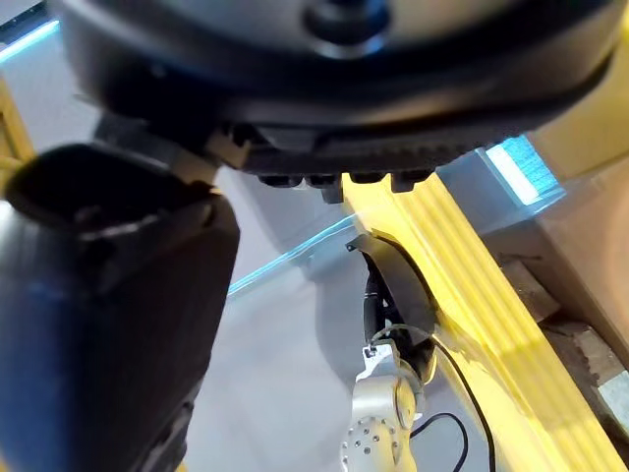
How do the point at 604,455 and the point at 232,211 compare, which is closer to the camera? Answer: the point at 232,211
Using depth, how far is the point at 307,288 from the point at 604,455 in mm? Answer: 760 mm
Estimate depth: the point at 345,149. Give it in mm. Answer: 66 mm
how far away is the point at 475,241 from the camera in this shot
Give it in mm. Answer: 263 mm
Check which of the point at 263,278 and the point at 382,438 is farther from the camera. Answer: the point at 263,278
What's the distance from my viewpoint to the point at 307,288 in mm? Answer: 950 mm
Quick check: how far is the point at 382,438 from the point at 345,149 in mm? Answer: 311 mm
